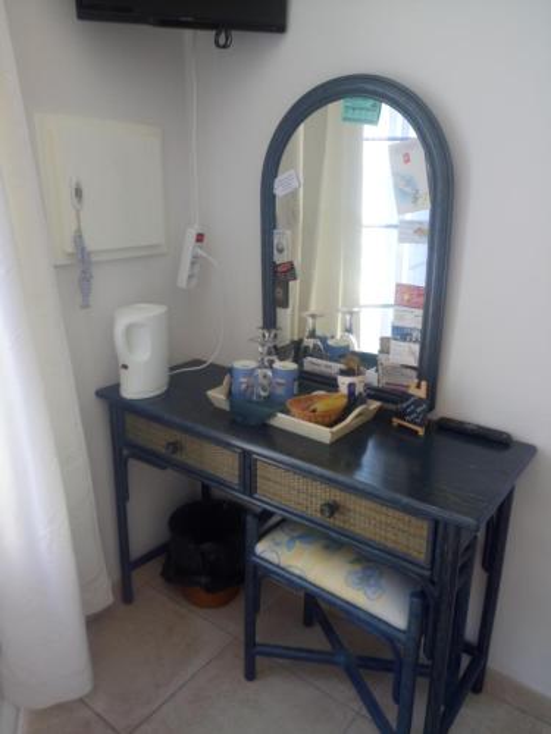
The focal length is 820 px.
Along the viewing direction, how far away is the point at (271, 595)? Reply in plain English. The camera is separated from the point at (271, 595) by 218.6 cm.
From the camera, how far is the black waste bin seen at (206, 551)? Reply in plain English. The black waste bin seen at (206, 551) has a depth from the camera of 207.6 cm.
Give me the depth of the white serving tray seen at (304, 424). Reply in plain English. Relative to the camera, the white serving tray seen at (304, 424) sits at a depth of 169.9 cm.
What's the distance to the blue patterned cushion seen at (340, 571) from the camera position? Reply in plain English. The camera is separated from the blue patterned cushion seen at (340, 571) by 165.7 cm.
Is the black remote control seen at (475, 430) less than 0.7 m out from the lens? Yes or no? No.
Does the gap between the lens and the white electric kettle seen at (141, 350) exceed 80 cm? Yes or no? Yes.
